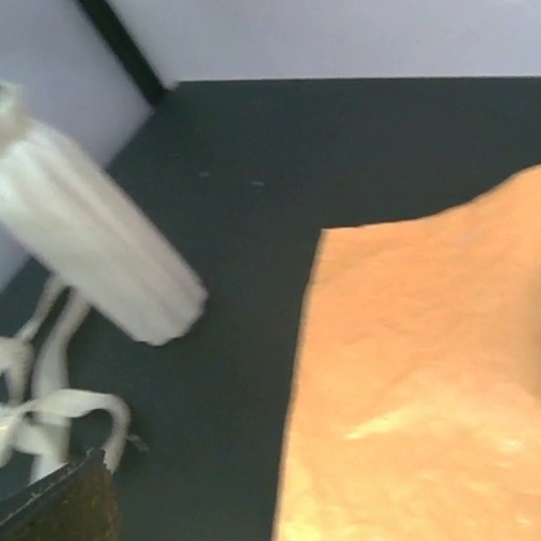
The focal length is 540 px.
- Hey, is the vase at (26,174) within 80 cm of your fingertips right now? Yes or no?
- yes
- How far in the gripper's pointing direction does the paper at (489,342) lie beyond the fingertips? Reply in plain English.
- The paper at (489,342) lies ahead of the gripper tips, along the gripper axis, by 0.256 m.
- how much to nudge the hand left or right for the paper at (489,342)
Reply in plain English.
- Measured left/right from the fingertips, the paper at (489,342) sits 0.094 m to the right.
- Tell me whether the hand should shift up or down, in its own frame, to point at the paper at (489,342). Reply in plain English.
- For pointing at the paper at (489,342), the required vertical shift in the end effector's frame is down.
